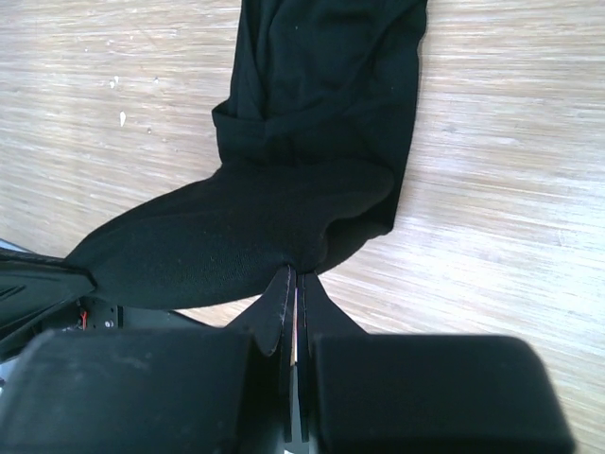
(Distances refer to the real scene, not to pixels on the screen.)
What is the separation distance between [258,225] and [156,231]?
59 mm

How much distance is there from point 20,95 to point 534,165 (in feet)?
2.106

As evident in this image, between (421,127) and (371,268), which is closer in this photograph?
(421,127)

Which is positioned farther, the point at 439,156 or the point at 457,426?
the point at 439,156

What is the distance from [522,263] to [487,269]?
0.95 inches

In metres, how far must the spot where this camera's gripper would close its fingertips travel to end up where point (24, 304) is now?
0.174

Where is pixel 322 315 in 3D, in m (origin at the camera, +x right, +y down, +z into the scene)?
(0.005, 0.022, 0.090)

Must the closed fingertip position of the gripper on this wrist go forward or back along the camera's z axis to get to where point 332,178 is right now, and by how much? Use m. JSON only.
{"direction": "forward", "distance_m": 0.140}

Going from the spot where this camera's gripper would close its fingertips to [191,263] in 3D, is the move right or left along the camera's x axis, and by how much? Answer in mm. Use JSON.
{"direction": "left", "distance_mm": 51}

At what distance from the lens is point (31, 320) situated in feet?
0.708

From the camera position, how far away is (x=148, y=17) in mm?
391

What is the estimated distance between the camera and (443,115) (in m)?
0.278

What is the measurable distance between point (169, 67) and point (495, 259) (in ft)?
1.196

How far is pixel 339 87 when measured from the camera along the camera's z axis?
0.307m

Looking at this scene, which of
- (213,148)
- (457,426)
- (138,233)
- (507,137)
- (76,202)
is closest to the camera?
(457,426)

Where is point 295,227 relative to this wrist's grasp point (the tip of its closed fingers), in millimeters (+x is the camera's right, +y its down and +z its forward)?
(-1, -18, 16)

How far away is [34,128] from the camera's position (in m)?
0.522

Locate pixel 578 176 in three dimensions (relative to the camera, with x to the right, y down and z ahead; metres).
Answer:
(0.185, -0.034, 0.248)

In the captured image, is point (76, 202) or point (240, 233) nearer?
point (240, 233)

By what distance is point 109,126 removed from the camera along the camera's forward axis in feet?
1.476

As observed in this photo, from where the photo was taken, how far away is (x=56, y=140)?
50.4cm

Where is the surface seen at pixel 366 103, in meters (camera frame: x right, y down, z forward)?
(0.051, -0.100, 0.300)

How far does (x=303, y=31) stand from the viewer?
31.1 cm

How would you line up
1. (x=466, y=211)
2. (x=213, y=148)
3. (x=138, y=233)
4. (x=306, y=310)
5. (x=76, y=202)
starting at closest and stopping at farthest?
(x=306, y=310), (x=138, y=233), (x=466, y=211), (x=213, y=148), (x=76, y=202)

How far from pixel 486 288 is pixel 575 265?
6.1 cm

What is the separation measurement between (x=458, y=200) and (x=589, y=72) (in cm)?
11.3

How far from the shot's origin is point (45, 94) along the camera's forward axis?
496mm
